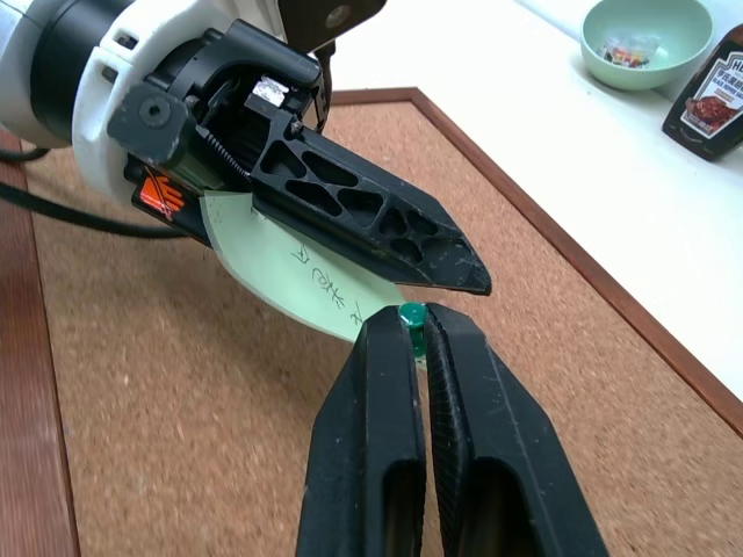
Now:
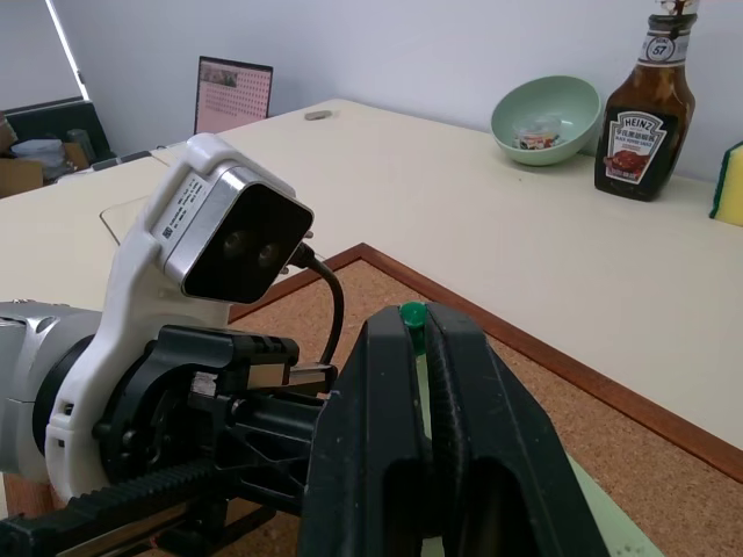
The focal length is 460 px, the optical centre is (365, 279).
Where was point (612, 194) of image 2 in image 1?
[676, 141]
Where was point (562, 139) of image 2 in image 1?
[650, 66]
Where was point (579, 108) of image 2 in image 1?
[683, 37]
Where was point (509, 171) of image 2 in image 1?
[581, 81]
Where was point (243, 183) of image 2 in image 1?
out of view
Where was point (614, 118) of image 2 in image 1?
[724, 57]
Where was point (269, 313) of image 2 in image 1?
hidden
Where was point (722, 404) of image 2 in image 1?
[719, 354]
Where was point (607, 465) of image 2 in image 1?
[606, 365]
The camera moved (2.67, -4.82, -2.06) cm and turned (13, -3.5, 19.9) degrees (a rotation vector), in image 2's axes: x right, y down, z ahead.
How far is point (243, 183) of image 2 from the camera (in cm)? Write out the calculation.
Match in image 1: out of view, so can't triangulate
Depth by eye ≈ 12.9 cm
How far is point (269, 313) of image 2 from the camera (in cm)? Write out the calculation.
Match in image 1: hidden, so can't triangulate
Depth by eye ≈ 35.5 cm
